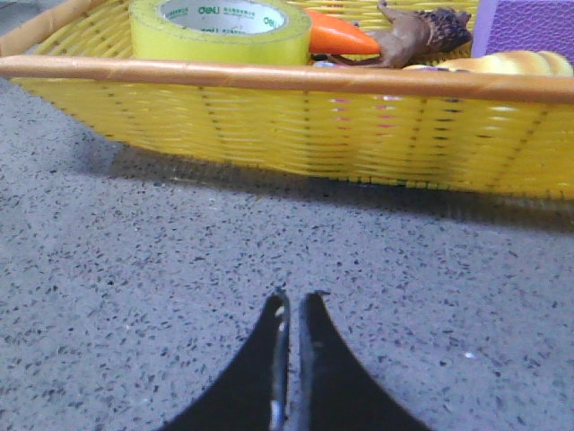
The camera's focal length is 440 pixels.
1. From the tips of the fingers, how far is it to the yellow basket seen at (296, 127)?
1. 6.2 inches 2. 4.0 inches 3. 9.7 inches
2
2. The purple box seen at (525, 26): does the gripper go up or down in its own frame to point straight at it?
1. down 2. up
2
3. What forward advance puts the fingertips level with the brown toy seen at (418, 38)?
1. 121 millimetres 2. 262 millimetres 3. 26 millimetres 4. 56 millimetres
2
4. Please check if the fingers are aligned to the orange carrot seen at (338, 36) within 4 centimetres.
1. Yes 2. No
2
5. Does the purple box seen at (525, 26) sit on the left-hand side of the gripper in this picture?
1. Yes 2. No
2
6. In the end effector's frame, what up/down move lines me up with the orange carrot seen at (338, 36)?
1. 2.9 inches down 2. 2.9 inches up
2
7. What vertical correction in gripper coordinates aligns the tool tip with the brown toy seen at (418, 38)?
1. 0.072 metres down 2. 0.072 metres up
2
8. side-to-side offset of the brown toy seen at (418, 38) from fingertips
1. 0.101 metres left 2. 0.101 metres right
2
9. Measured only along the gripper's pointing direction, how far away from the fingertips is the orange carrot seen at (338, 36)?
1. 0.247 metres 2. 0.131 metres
1
